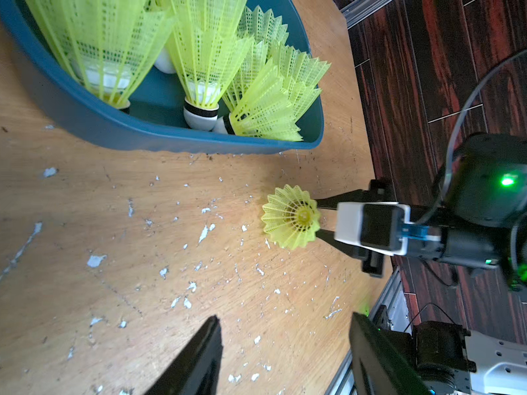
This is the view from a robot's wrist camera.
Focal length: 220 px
> How far must I translate sideways so my jaws align with the shuttlecock located at (x=291, y=213), in m?
Right 0.013 meters
> how far ahead along the gripper direction is the shuttlecock located at (x=291, y=213)
Use m.
0.160 meters
